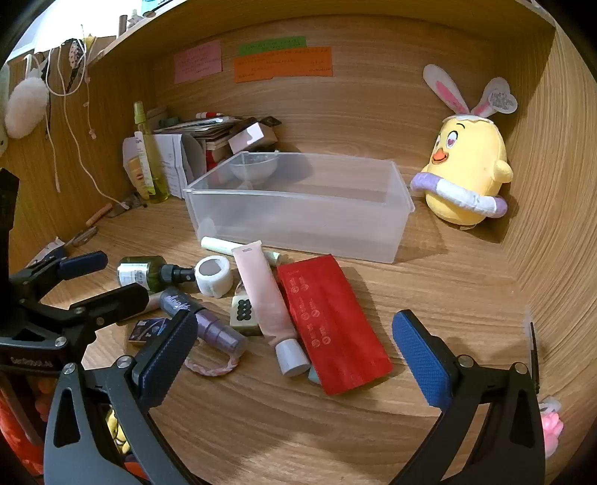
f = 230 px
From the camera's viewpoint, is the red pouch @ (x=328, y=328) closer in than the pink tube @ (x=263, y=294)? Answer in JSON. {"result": true}
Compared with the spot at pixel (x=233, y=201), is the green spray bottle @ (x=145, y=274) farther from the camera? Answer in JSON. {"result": false}
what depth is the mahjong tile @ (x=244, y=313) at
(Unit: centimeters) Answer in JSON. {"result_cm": 18.3}
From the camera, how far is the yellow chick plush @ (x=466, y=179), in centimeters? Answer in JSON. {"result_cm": 22.8}
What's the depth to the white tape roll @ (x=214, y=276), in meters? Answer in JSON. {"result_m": 0.206}
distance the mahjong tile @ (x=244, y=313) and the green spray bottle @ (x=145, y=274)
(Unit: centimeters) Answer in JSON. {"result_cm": 11.2}
